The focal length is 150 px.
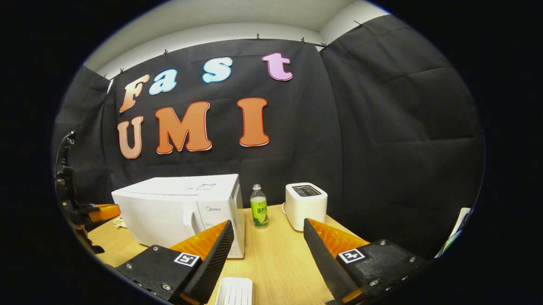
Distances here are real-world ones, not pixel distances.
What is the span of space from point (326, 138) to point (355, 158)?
232 millimetres

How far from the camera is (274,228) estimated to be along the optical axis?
508 millimetres

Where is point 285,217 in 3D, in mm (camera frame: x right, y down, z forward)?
(65, 328, 594)

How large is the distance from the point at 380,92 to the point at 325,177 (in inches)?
26.53

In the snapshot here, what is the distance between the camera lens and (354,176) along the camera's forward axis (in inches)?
31.24

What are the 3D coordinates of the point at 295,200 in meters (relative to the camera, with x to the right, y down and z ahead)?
(0.084, 0.182, 0.464)

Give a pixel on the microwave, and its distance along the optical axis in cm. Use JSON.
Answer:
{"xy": [177, 208], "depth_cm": 26.5}

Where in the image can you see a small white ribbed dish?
[235,295]

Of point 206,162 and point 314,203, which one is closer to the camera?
point 314,203

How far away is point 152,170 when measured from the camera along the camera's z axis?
676mm

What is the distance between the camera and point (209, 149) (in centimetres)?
73.6

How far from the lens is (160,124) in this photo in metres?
0.677

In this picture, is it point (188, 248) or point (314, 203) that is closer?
point (188, 248)

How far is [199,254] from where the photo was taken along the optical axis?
0.230 feet

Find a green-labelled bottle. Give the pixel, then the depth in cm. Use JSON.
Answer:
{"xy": [258, 212], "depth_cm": 50.2}

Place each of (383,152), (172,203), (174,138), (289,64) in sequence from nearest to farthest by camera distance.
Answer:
(172,203)
(383,152)
(174,138)
(289,64)

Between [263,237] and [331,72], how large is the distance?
1.241m

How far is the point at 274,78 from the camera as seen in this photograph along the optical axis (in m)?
0.798

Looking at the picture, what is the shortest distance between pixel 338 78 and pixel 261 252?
3.908ft

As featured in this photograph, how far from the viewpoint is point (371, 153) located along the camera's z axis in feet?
2.216

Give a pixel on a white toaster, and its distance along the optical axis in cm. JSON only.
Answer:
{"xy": [305, 205], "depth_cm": 43.9}
